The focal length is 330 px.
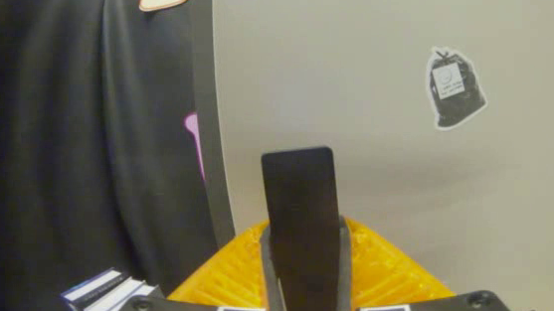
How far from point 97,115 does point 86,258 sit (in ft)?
1.424

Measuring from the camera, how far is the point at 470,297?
0.072 m

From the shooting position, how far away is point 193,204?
0.765 meters

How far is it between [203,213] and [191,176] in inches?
4.13

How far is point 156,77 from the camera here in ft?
2.435

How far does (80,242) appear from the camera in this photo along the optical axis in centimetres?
69.7

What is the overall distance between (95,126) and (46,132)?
151 millimetres

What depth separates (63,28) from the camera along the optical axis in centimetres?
65.0

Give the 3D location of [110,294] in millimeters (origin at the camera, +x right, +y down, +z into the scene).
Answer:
(-275, 280, 442)

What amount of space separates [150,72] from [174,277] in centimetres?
62.1

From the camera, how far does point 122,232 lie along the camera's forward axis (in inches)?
31.58

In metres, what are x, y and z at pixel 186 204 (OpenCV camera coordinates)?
(-0.219, 0.142, 0.768)

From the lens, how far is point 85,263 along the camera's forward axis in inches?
27.26

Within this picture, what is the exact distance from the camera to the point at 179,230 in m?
0.783
